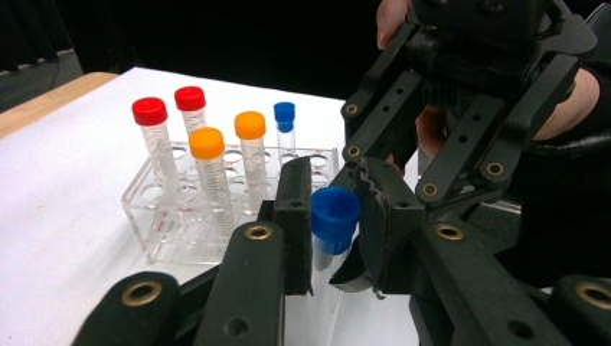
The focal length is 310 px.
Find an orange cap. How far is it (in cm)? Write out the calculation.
Location: (248, 121)
Edge pixels: (235, 125), (264, 125)
Apparent span = 264 − 235 = 29 px
Actual span ≈ 1.9 cm
Depth = focal length × actual span ÷ apparent span = 310 × 1.9 ÷ 29 = 20.3 cm
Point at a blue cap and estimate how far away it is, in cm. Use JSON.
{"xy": [336, 203], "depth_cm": 10.2}
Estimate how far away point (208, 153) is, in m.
0.192
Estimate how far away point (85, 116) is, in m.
0.429
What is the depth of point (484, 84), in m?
0.123
